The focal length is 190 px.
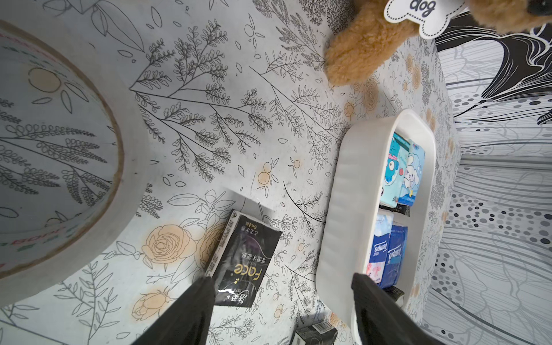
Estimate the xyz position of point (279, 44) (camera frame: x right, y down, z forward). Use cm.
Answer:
(0.0, -10.9, 17.5)

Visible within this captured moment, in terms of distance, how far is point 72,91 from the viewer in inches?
3.99

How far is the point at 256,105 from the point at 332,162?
0.120m

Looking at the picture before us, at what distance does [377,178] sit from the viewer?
0.621ft

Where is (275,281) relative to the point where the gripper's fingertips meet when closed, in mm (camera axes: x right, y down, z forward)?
(-4, 55, 109)

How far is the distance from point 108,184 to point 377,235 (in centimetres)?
22.5

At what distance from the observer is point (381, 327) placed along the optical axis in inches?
2.66

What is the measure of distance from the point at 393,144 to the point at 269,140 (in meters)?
0.131

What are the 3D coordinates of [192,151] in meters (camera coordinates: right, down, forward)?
(-0.062, -0.015, 0.140)

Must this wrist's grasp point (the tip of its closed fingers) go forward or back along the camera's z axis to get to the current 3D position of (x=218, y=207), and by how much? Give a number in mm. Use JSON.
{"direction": "forward", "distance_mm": 62}

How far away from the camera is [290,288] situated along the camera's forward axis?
22.0cm

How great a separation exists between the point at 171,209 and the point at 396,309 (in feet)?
0.449

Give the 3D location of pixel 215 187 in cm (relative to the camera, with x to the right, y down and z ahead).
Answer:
(-5.0, 1.1, 15.4)

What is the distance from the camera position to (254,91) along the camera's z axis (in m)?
0.165

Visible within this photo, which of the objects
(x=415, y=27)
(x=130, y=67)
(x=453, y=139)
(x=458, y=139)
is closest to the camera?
(x=130, y=67)

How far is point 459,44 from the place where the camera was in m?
0.409

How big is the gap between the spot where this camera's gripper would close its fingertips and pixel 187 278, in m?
0.091

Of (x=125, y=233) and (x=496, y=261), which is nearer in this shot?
(x=125, y=233)

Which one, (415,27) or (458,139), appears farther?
(458,139)

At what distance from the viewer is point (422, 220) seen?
0.290 m

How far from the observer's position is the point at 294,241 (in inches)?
8.48

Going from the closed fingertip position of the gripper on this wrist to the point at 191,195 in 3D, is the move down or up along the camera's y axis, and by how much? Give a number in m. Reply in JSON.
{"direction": "up", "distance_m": 0.035}

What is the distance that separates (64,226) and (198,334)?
8.7 centimetres

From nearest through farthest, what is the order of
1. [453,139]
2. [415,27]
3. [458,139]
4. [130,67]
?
1. [130,67]
2. [415,27]
3. [453,139]
4. [458,139]

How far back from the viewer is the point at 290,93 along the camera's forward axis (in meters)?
0.189

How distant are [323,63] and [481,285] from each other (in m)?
0.858
